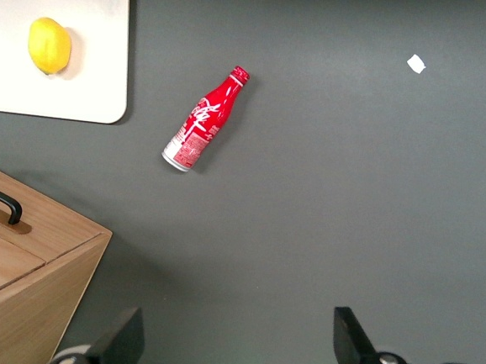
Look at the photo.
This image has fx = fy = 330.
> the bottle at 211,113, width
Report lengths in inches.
About 2.0 in.
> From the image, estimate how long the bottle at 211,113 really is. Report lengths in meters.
About 0.187 m.
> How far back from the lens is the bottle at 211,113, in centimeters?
About 49.9 cm.
